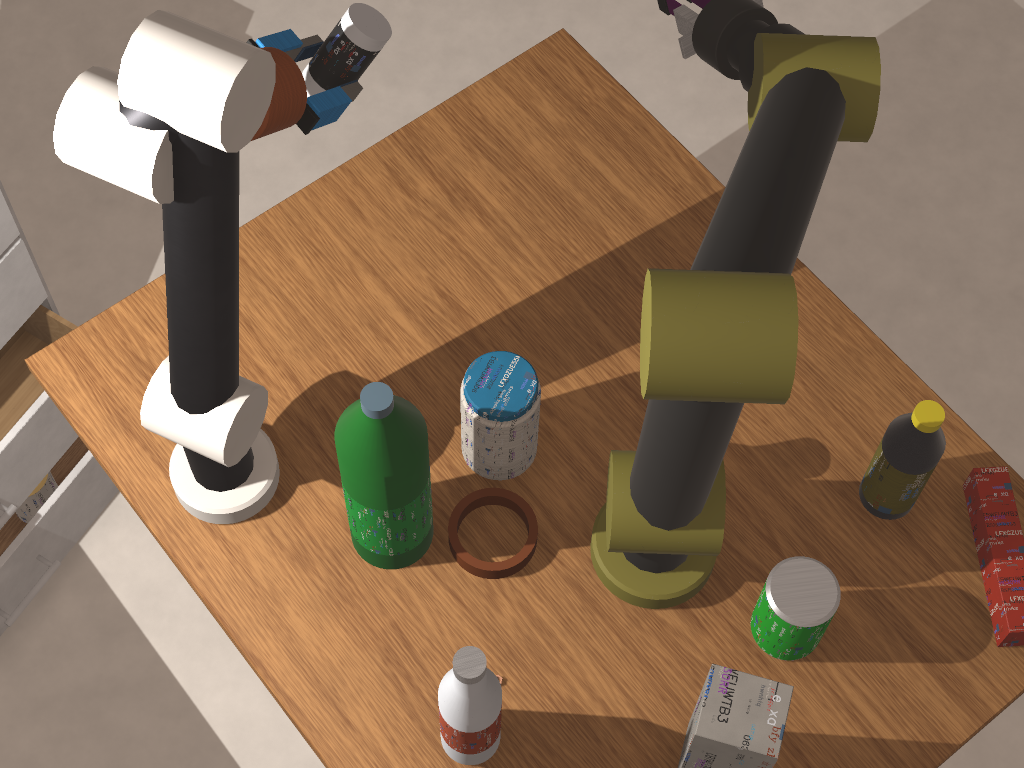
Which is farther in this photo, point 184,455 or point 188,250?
point 184,455

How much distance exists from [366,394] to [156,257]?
139.1cm

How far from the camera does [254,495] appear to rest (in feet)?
5.726

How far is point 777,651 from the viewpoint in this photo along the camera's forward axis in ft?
5.534

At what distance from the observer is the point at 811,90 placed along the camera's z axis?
1510 millimetres

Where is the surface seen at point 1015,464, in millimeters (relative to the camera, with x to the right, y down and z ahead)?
(801, 128, 2633)

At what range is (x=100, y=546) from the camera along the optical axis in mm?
2539

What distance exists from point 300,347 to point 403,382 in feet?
0.412

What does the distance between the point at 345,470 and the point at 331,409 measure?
0.910ft

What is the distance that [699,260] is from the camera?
4.325ft

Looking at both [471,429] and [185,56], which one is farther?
[471,429]

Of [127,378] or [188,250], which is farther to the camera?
[127,378]

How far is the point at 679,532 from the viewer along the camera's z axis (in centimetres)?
160.6

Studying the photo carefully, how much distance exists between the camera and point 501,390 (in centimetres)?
167.6

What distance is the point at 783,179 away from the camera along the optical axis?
139.1 centimetres

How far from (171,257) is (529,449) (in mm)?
474

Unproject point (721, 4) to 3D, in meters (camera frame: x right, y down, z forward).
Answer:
(0.211, -0.383, 1.668)
